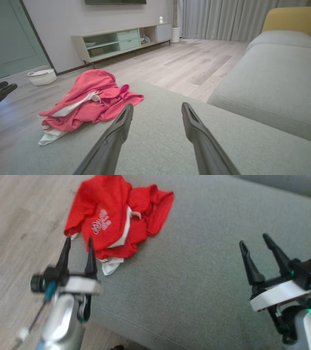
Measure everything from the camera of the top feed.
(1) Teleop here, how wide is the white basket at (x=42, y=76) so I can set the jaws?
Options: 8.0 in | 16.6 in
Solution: 8.0 in
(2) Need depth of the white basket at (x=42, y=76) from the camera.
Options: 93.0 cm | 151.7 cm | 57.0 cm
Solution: 151.7 cm
